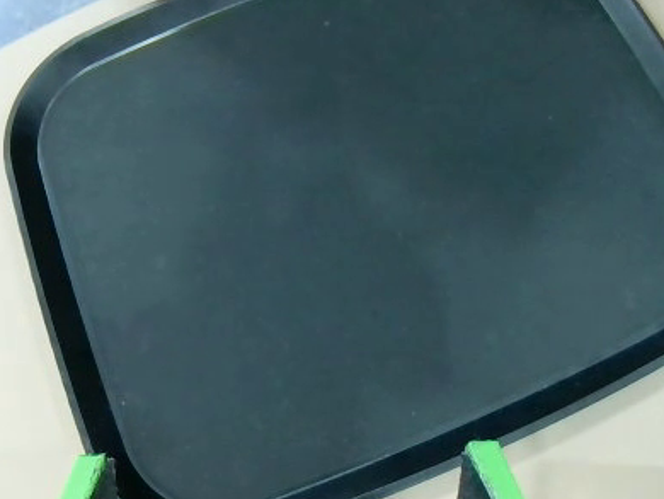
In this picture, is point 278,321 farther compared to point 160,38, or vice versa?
point 160,38

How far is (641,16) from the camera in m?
0.294

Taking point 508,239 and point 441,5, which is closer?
point 508,239

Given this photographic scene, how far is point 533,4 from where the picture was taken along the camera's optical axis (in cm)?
30.8

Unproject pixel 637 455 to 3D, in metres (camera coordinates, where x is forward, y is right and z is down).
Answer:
(0.253, 0.145, 0.093)

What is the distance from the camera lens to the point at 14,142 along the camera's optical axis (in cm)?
28.1

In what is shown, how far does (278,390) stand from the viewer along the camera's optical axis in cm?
26.0

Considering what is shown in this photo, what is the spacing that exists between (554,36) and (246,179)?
0.180 m

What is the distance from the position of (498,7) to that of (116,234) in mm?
229

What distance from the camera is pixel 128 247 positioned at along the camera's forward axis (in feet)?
0.907

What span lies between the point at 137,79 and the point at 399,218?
0.497 ft

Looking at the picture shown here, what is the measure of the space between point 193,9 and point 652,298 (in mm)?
274

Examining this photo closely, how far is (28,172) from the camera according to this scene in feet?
0.923

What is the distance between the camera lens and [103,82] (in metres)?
0.299

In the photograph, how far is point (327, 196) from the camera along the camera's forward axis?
281 mm

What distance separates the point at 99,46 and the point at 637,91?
0.286 meters

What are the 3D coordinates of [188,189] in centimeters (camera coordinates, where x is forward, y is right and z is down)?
(28.3, -6.7, -2.9)

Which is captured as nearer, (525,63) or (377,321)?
(377,321)

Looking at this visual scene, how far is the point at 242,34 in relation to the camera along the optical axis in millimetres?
304

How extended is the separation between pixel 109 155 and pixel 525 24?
0.226 metres

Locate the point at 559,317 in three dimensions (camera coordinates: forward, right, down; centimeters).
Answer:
(26.6, 10.3, 3.0)
